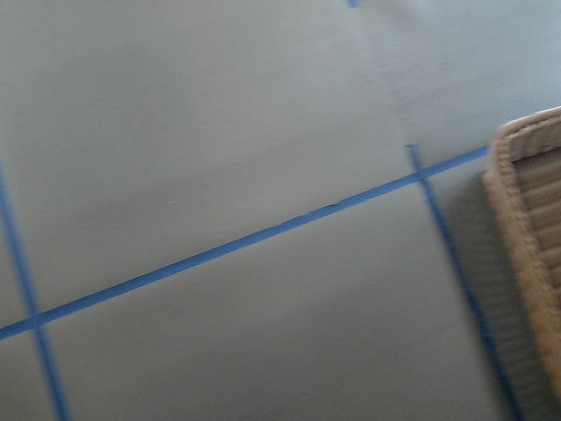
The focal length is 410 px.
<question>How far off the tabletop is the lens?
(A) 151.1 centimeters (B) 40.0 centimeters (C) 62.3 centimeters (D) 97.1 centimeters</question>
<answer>(B) 40.0 centimeters</answer>
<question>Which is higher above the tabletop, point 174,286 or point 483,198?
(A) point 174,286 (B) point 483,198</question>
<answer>(B) point 483,198</answer>
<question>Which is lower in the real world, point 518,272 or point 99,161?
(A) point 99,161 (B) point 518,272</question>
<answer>(A) point 99,161</answer>
